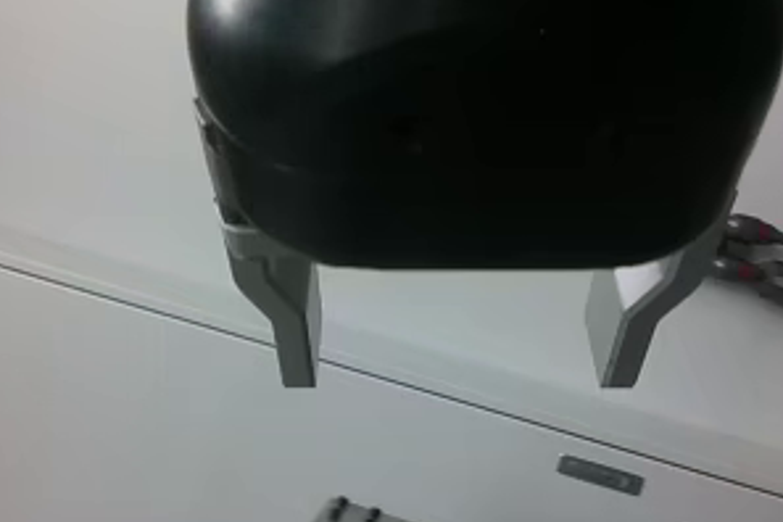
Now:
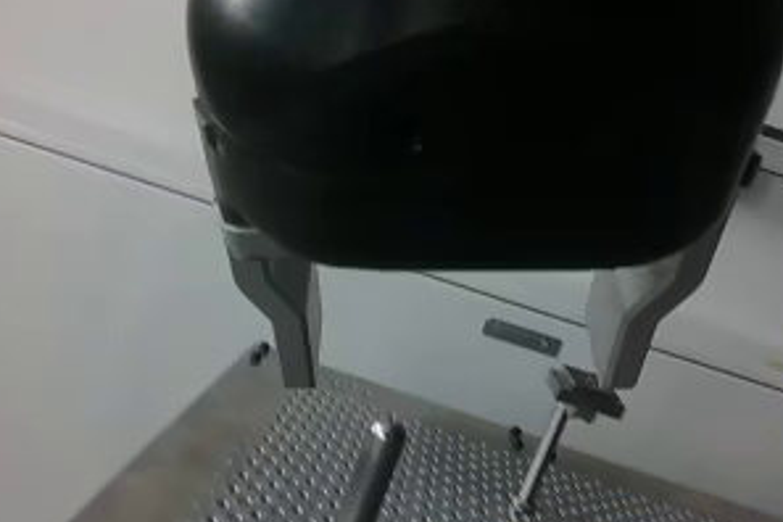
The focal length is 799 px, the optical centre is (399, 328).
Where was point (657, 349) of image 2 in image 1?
[746, 484]
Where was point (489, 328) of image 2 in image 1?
[563, 466]
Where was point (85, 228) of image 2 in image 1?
[152, 376]
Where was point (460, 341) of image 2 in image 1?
[534, 483]
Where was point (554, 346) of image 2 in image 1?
[636, 484]
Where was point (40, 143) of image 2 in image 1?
[111, 296]
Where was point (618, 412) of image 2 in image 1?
out of view
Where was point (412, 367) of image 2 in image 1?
[484, 510]
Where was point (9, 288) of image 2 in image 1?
[75, 439]
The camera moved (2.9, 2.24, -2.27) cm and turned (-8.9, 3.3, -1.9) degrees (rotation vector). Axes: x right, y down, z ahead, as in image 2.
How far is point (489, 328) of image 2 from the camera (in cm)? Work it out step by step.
Same point in image 1: (563, 466)
Lens distortion: small
Without the rotation = (563, 466) rotated by (8.9, -3.3, 1.9) degrees = (511, 344)
Disparity in x = 511 - 489 = 22 px
Pixels from centre = 511 - 399 = 112 px
Depth = (focal length × move right - pixels from centre × move ahead) / disparity = (799 × 2.9 - 112 × (-2.27)) / 22 = (2317.1 - (-254.24)) / 22 = 2571.34 / 22 = 116.9 cm
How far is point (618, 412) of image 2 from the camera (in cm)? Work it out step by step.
Same point in image 1: out of view, so can't triangulate
Estimated depth ≈ 51.0 cm
